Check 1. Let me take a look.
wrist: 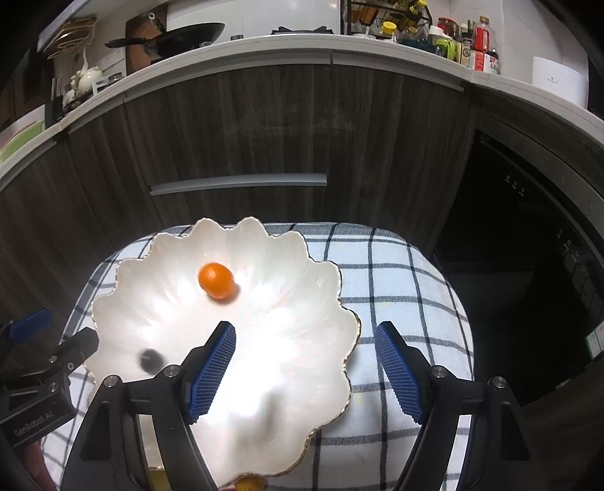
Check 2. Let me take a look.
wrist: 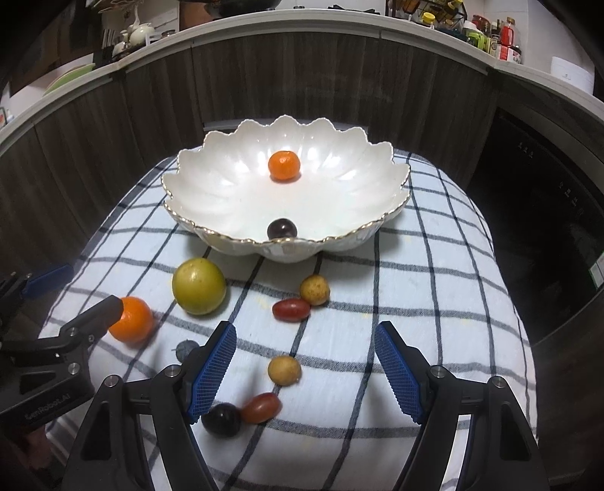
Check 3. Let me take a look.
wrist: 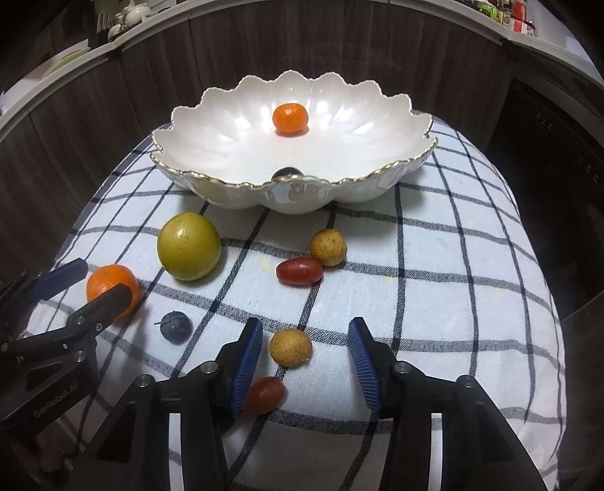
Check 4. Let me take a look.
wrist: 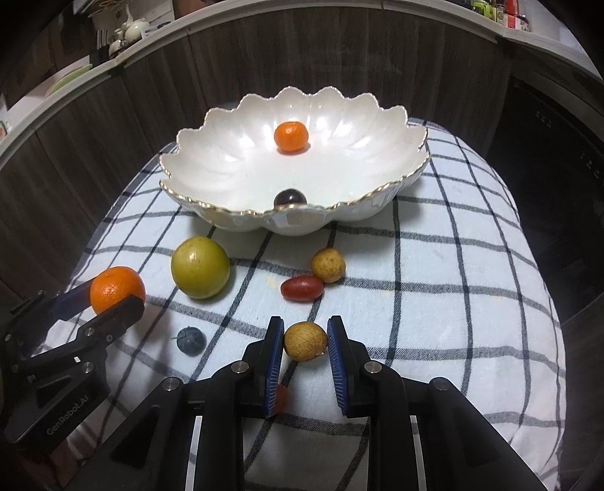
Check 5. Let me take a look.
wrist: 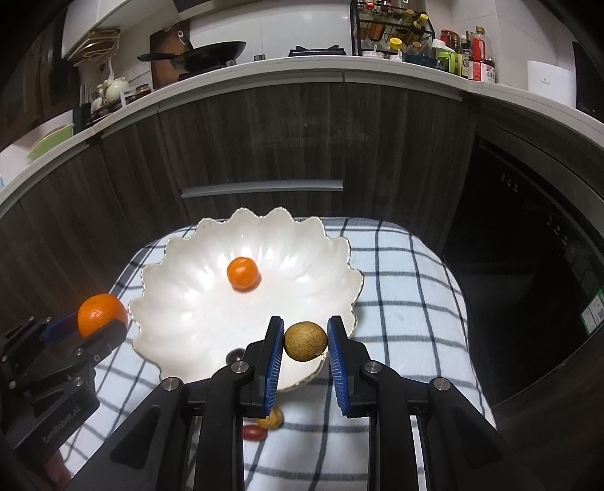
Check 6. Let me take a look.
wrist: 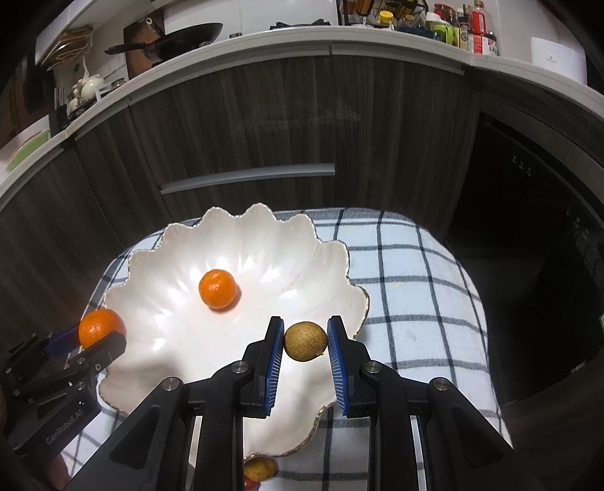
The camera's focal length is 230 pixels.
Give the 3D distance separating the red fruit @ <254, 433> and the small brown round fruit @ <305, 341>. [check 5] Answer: 0.148 meters
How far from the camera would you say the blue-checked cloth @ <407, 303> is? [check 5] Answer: 0.288 meters
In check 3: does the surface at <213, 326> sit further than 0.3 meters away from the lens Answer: nope
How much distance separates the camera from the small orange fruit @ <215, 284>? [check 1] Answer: 0.248 meters
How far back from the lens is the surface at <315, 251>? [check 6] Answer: 0.249 meters
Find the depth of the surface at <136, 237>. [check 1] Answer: 0.787 meters
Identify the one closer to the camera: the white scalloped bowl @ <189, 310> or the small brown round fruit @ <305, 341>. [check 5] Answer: the small brown round fruit
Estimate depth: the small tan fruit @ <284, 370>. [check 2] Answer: 0.145 meters
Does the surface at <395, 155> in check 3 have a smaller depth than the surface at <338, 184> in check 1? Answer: yep
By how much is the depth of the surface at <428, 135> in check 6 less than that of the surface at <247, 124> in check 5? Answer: 0.078 meters
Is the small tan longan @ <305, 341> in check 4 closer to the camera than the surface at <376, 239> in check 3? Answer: yep
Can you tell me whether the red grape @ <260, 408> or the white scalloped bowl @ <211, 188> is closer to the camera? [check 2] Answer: the red grape
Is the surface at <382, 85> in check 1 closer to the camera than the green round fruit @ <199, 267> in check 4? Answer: nope
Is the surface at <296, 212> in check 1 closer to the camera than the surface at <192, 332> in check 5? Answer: nope
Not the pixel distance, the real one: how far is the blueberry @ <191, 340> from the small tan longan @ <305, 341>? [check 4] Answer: 0.091 meters
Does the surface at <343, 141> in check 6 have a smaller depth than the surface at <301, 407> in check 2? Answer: nope
